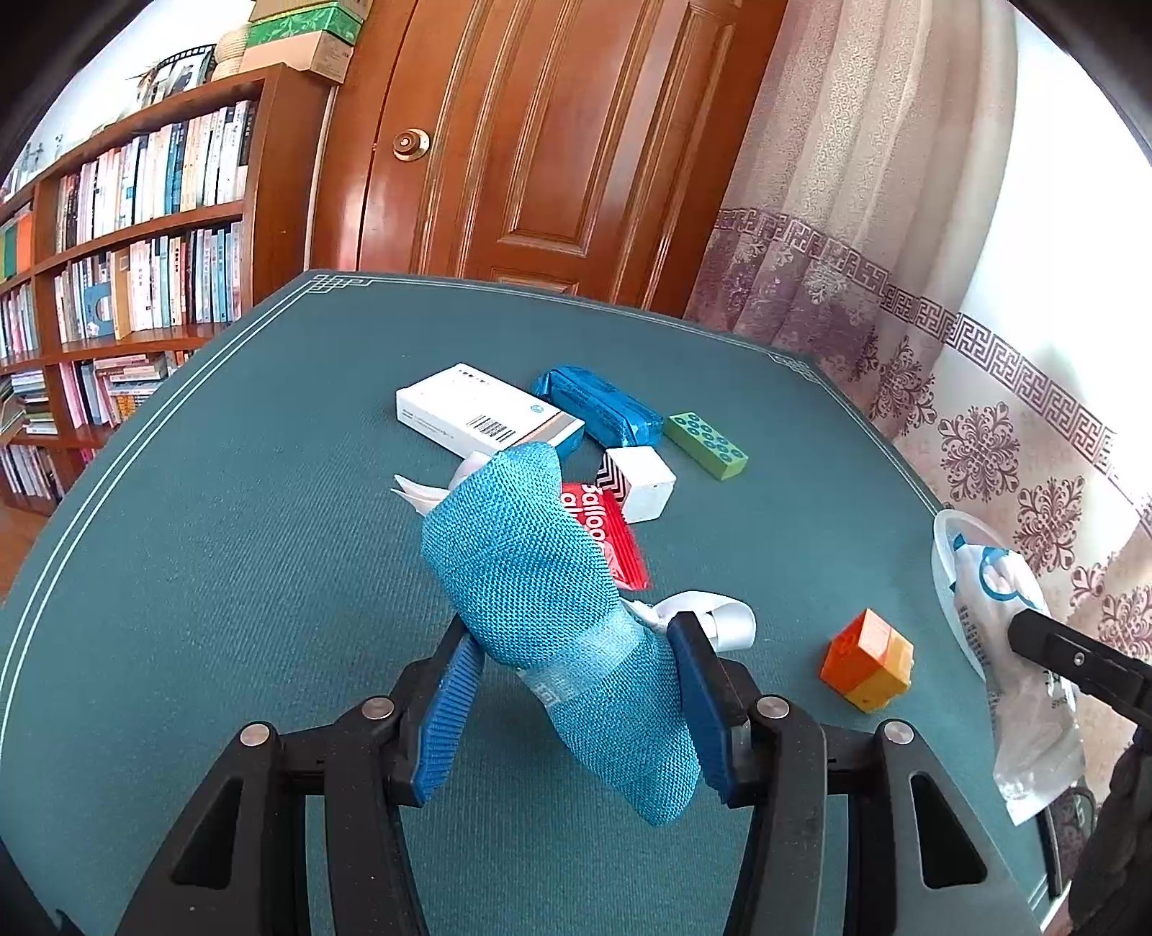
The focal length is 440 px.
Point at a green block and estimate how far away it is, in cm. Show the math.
Pixel: (706, 443)
Endpoints: (671, 415), (739, 474)
Apparent size = √((739 − 671)² + (474 − 415)²) = 90 px
Real size ≈ 6.6 cm
Depth = focal length × real size ÷ apparent size = 440 × 6.6 ÷ 90 = 32.3 cm
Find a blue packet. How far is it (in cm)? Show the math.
Pixel: (602, 404)
Endpoints: (542, 374), (656, 446)
Apparent size = √((656 − 542)² + (446 − 374)²) = 135 px
Real size ≈ 9.5 cm
Depth = focal length × real size ÷ apparent size = 440 × 9.5 ÷ 135 = 31.0 cm
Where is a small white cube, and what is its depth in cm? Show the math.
Pixel: (641, 479)
Endpoints: (609, 450), (662, 511)
Apparent size = √((662 − 609)² + (511 − 450)²) = 81 px
Real size ≈ 4.5 cm
Depth = focal length × real size ÷ apparent size = 440 × 4.5 ÷ 81 = 24.4 cm
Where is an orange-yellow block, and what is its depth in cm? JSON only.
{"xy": [868, 667], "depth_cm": 16.8}
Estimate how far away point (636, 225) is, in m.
0.80
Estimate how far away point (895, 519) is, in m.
0.34
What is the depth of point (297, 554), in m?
0.17
